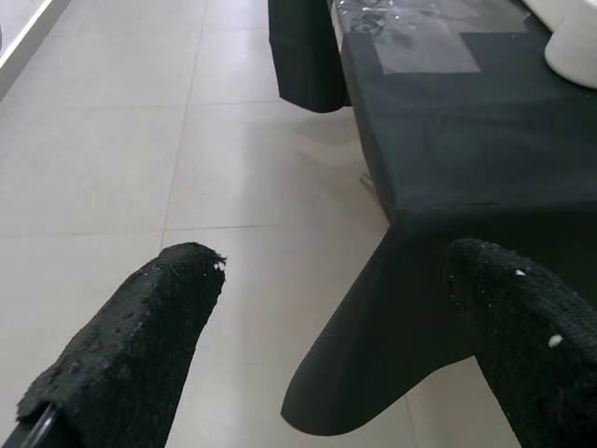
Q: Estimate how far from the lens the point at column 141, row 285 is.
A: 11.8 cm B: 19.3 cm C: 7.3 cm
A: C
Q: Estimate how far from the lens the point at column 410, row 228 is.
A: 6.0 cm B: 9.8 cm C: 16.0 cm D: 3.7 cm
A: C
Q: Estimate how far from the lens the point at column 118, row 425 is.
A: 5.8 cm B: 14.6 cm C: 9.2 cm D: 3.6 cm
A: A
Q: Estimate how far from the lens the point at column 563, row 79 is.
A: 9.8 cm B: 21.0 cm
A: B
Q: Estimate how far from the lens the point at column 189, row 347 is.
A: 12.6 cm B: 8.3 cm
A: B
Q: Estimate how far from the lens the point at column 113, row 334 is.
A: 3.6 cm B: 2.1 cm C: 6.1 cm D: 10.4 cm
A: C
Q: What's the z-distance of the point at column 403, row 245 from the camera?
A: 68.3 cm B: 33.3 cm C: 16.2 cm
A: C
